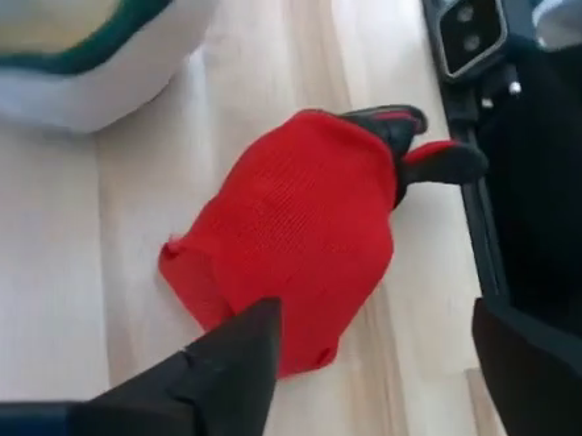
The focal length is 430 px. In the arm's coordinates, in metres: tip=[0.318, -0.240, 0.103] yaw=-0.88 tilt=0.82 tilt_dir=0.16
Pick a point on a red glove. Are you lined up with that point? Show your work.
Red glove: at (291, 244)
Where the gripper would land if lowered vertically: (299, 336)
Gap right in the picture ≈ -0.009 m
Gap up in the picture ≈ 0.030 m
Picture right, in the arm's axes = (cos(yaw), sin(yaw)) = (cos(-0.88), sin(-0.88)) = (0.637, -0.771)
Picture up, in the arm's axes = (-sin(yaw), cos(yaw)) = (0.771, 0.637)
Move = gap right × picture right + gap up × picture up = -0.009 × (0.637, -0.771) + 0.030 × (0.771, 0.637) = (0.017, 0.026) m
Target = tip + move = (0.318, -0.240) + (0.017, 0.026) = (0.335, -0.214) m
Distance to move = √(0.017² + 0.026²) = 0.031 m
Lined up (within 0.02 m)? 0.031 ≥ 0.02, so no
